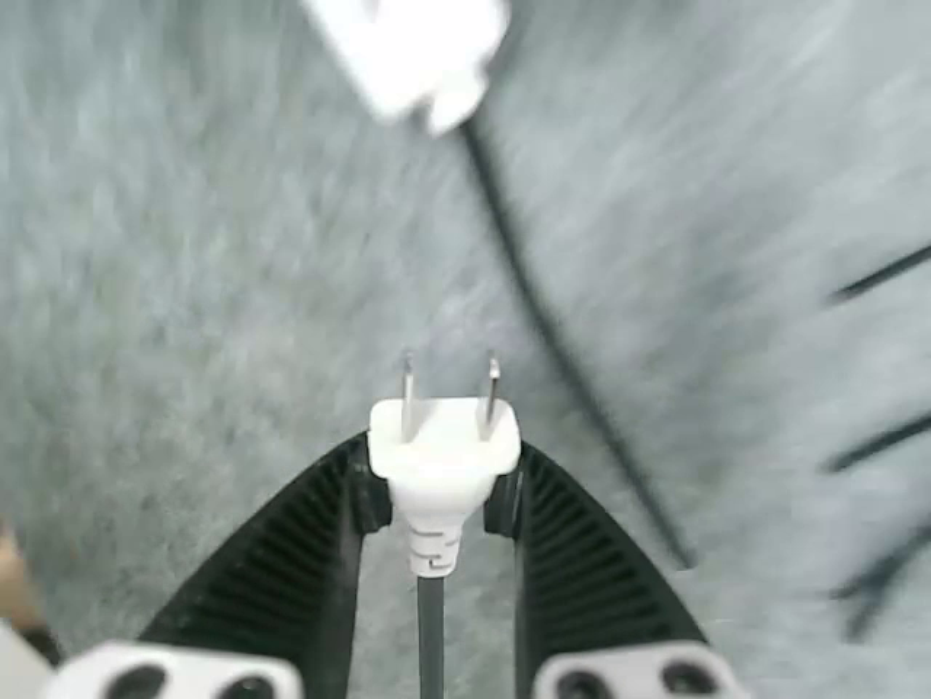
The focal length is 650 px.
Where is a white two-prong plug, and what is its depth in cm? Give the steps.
Position in the image: (441, 450)
Endpoints: (371, 467), (514, 467)
Span in pixels = 514 - 371 = 143 px
Actual span ~ 2.4 cm
Distance from the camera = focal length * actual span / span in pixels = 650 * 2.4 / 143 = 10.9 cm
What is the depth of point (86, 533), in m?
0.169
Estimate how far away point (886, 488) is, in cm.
20.7
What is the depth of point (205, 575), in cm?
8.5
